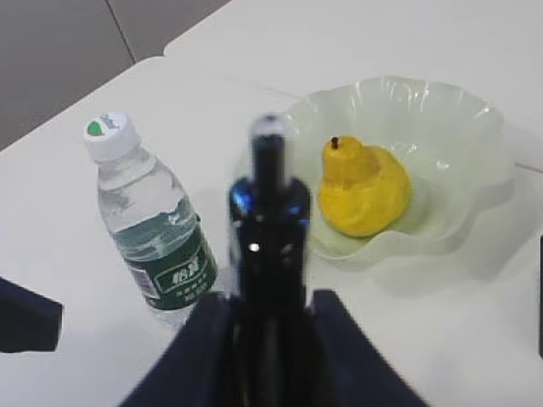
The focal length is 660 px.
- If this photo were printed across a two-page spread, which page would the ruffled translucent plate at (442, 131) be on, left or right?
- Right
- If the ruffled translucent plate at (442, 131) were pushed directly away from the centre of the photo, which way would it move in the image, left or right?
- Right
- In which direction, left or right, would the yellow pear travel across the frame if it were taken away from the middle?
- Right
- Sorting the image centre and the yellow pear by x descending, which comes first, the object or the centre?
- The object
